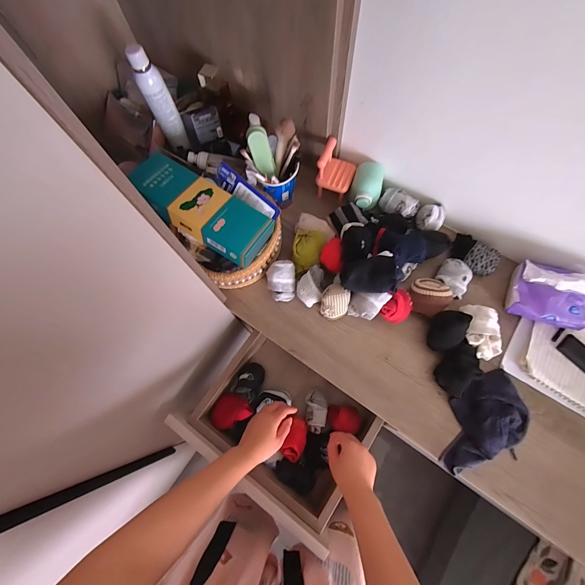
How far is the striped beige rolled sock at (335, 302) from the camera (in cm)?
59.1
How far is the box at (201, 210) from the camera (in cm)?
57.5
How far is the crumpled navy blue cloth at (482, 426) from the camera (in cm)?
53.1
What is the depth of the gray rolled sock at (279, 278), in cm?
61.4
